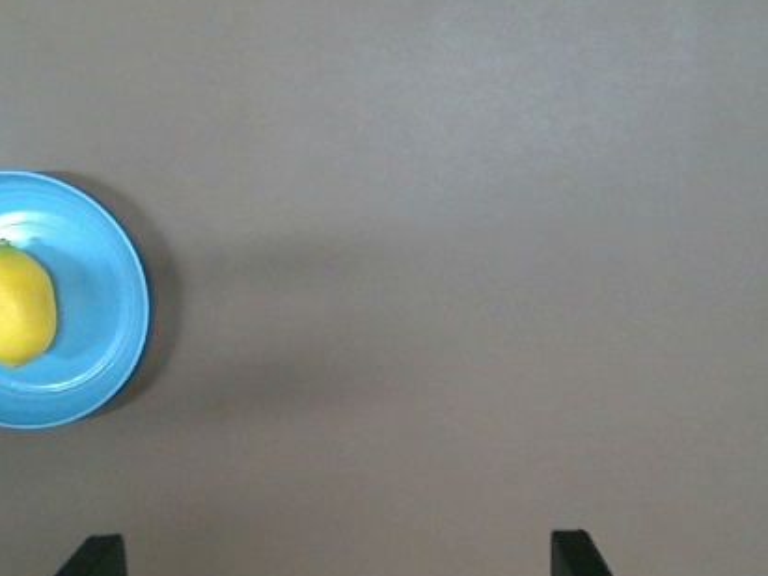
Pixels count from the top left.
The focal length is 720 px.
<question>Along the approach direction, how far is the lemon past the fingertips? Give it in centimetres. Answer in JSON.</question>
<answer>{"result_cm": 34.5}</answer>
<question>L/R offset to the lemon from the tips? Give it in centimetres. Answer in JSON. Count left as positive.</question>
<answer>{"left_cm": 25.2}</answer>
